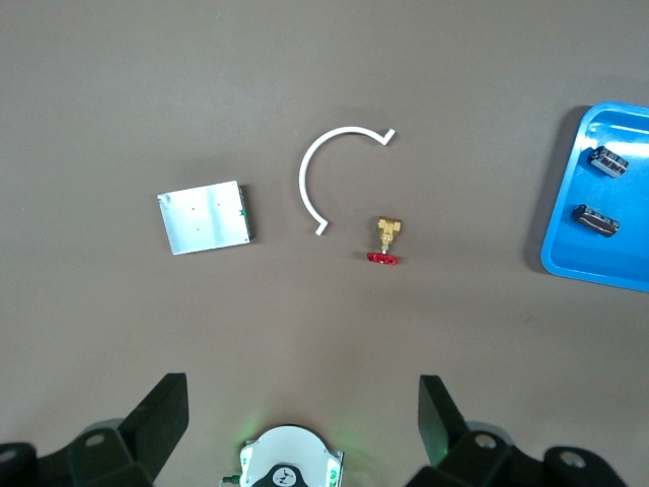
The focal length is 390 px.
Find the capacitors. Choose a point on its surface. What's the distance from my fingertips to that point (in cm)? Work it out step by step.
Where the fingertips would meet: at (303, 396), depth ≈ 16.4 cm
Capacitors: at (609, 160), depth ≈ 57.6 cm
Forward = object depth − fingertip depth = 57.6 − 16.4 = 41.2 cm
Right of the fingertips ≈ 42.8 cm
Down from the fingertips ≈ -19.1 cm
Straight-line distance = √(forward² + right² + down²) = √(41.2² + 42.8² + (-19.1)²) = 62.4 cm
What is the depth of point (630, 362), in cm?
67.5
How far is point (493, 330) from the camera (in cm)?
67.3
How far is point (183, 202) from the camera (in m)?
0.612
